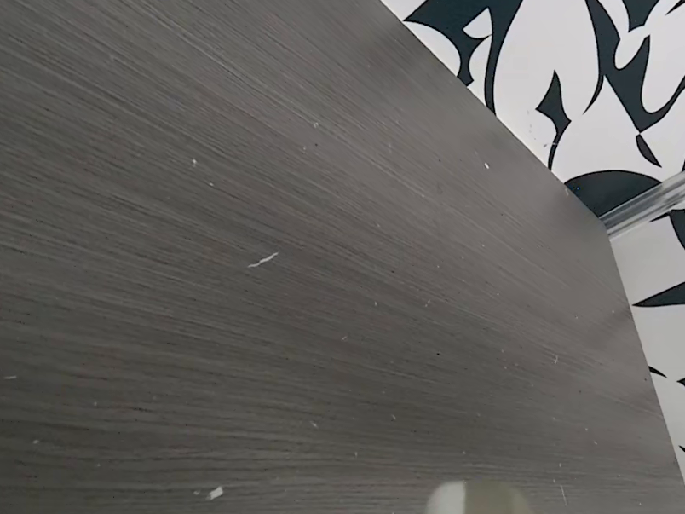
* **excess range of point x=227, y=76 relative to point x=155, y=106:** 2.0 inches
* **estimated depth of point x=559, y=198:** 30.5 inches
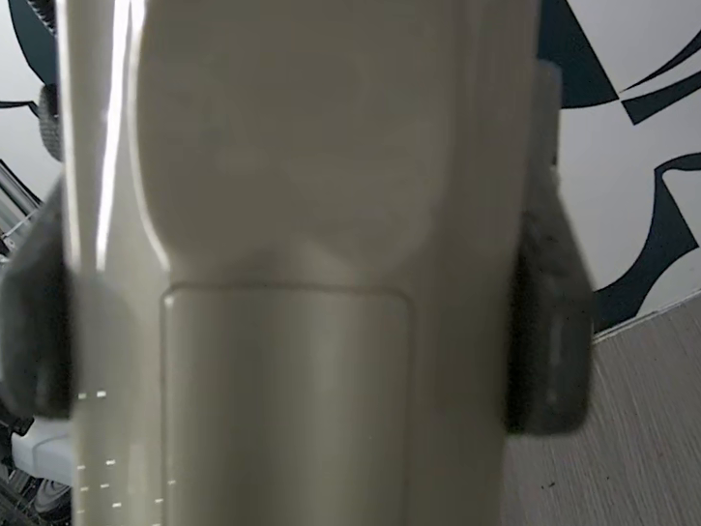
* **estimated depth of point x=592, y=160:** 24.6 inches
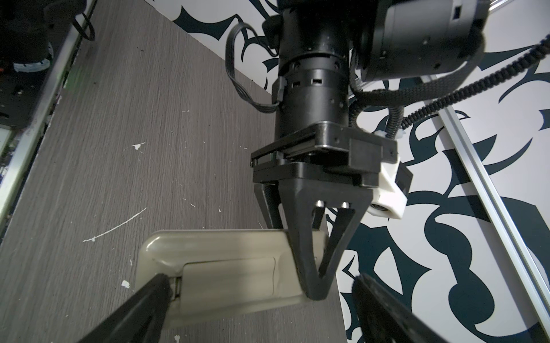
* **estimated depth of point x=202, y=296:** 4.2 inches
